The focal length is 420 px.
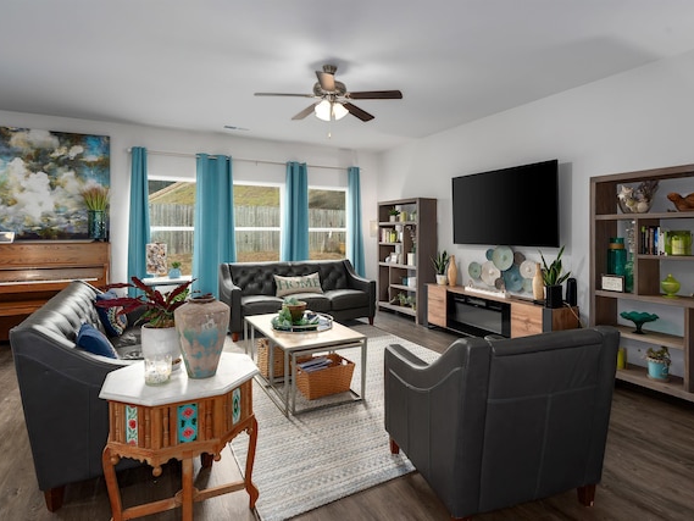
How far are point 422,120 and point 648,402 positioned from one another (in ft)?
12.7

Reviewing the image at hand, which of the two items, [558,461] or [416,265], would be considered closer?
[558,461]

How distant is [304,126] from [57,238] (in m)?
3.39

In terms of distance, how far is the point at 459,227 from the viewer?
562 cm

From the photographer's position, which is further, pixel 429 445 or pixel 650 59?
pixel 650 59

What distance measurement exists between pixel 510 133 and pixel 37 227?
19.1 ft

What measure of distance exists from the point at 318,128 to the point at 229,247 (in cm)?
214

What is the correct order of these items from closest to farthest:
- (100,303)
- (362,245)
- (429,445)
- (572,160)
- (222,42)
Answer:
(100,303)
(429,445)
(222,42)
(572,160)
(362,245)

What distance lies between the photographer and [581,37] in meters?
3.12

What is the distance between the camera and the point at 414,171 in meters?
6.69

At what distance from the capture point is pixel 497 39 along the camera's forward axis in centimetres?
317

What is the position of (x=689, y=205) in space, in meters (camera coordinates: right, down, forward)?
(2.55, -0.41, 3.07)

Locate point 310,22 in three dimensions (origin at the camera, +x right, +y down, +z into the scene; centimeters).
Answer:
(-25, -165, 295)

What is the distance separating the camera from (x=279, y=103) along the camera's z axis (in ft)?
15.6

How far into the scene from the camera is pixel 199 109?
5.01 m

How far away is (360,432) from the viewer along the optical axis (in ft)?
9.15

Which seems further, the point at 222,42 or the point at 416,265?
the point at 416,265

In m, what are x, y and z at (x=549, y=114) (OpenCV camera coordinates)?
(2.18, -1.58, 4.49)

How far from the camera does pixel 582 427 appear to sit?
1.81m

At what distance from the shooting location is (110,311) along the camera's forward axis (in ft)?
11.3

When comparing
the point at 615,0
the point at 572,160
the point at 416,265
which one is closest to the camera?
the point at 615,0

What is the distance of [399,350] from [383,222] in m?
4.74

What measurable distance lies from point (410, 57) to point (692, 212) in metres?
2.44
